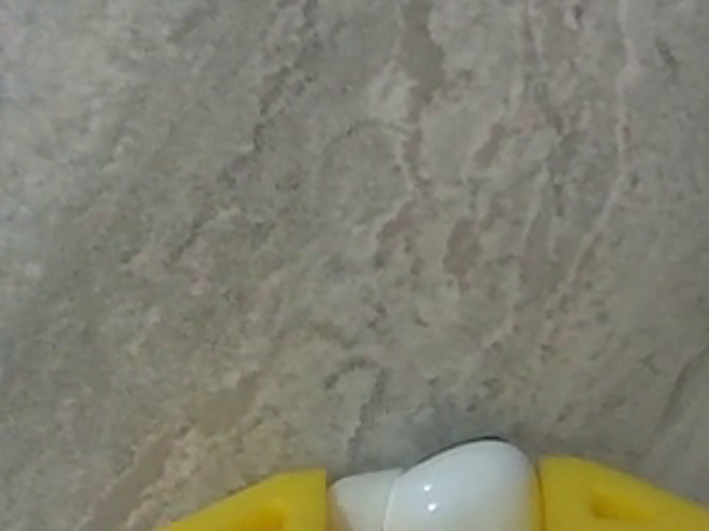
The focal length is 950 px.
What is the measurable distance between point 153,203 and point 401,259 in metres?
0.024

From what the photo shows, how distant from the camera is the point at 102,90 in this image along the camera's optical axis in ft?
0.284

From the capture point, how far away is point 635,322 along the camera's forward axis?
0.094m

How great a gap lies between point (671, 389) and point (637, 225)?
0.018 meters

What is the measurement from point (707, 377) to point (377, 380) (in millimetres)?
34

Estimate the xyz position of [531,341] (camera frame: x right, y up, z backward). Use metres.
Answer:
(0.018, -0.007, -0.094)

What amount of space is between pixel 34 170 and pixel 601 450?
2.44 inches

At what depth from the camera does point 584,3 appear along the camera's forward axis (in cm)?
8.5

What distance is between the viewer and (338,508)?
0.089 meters

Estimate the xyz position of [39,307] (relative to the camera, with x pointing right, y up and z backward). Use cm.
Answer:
(-3.0, -0.4, -9.2)

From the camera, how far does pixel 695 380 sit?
96mm

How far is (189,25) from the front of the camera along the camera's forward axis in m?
0.085

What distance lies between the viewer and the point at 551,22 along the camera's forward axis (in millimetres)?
86

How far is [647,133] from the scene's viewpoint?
3.49 inches

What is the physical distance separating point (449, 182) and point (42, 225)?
3.8 cm

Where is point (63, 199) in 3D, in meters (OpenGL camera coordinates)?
(-0.027, 0.006, -0.089)

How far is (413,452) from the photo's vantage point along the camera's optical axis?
0.097 meters
